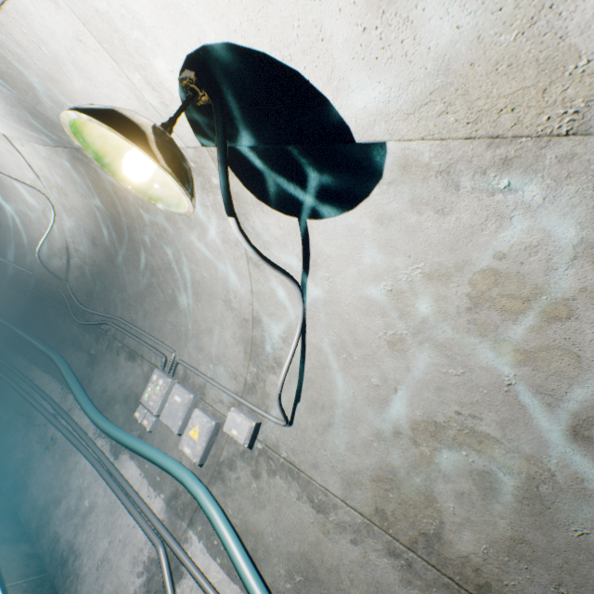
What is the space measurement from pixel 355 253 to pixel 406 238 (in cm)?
33

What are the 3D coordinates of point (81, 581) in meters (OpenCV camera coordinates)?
(-2.09, 2.76, 2.88)

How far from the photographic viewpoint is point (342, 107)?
104cm

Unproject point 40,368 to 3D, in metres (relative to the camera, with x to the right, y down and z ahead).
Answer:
(-3.68, 1.03, 4.26)

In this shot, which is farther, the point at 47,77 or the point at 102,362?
the point at 102,362

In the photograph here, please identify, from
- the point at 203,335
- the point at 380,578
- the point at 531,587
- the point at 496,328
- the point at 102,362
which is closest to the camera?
the point at 496,328

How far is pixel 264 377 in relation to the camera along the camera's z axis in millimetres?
2658

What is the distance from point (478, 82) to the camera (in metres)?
0.79

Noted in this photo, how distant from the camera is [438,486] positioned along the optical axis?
6.06 ft

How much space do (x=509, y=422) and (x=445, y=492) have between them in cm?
62

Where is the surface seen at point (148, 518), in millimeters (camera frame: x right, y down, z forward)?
(-1391, 2067, 2773)

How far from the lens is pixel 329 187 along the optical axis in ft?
5.09

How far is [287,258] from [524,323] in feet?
4.59

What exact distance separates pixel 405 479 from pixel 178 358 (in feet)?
8.34

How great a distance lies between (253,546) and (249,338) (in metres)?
1.64

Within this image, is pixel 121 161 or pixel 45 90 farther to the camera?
pixel 45 90

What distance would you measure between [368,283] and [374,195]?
1.79 ft

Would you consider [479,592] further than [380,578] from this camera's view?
No

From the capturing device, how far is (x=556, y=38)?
0.65 meters

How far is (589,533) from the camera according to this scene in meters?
1.45

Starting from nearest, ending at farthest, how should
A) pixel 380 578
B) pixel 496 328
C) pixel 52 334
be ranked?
pixel 496 328, pixel 380 578, pixel 52 334

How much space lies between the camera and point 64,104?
1.99 m

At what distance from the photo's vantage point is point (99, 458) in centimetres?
331
